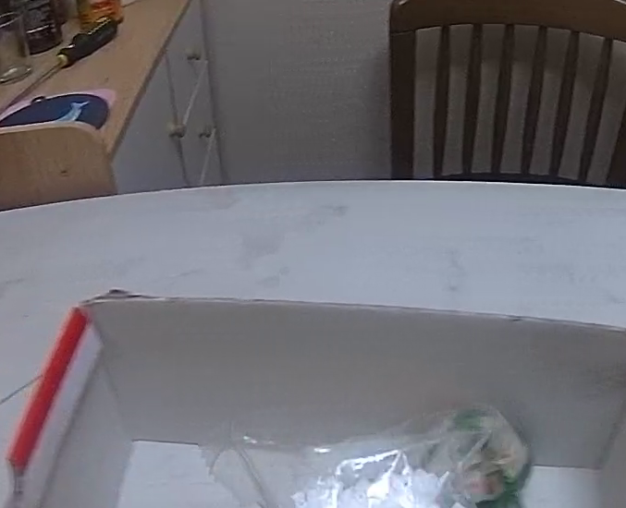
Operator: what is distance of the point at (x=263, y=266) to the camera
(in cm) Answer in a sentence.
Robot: The z-distance from the camera to the point at (x=263, y=266) is 50.5 cm.
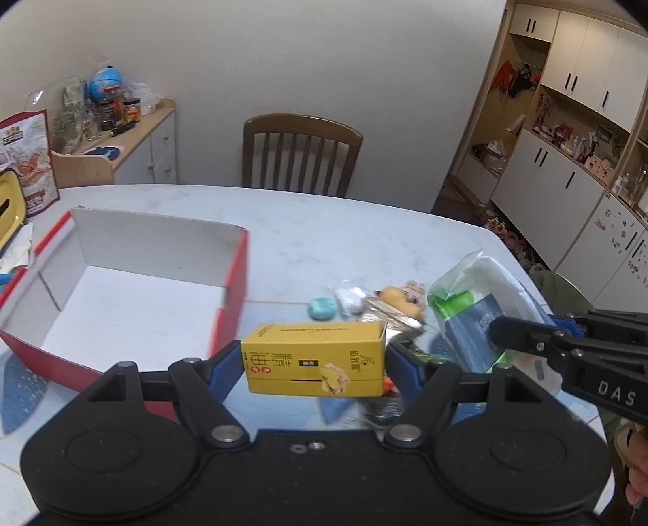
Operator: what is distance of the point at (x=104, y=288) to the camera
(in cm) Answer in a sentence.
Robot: The z-distance from the camera to the point at (x=104, y=288) is 36.2 cm.
